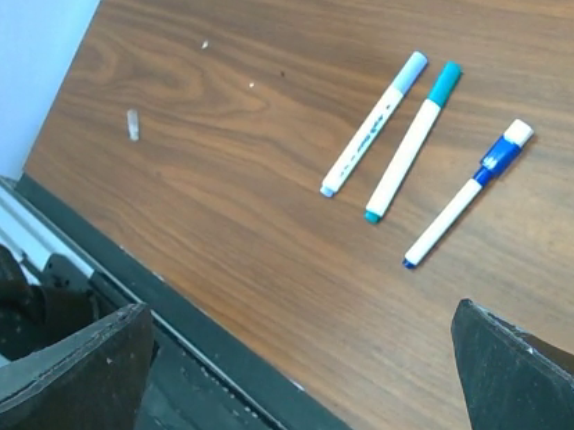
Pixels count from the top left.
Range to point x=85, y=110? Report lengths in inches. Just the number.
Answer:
25.5
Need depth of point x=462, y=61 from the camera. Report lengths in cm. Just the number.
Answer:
38.4
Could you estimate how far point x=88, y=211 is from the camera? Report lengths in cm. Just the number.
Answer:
59.6
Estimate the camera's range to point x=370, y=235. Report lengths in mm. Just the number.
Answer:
391
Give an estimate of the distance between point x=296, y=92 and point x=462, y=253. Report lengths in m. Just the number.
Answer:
0.203
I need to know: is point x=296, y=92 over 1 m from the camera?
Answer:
no
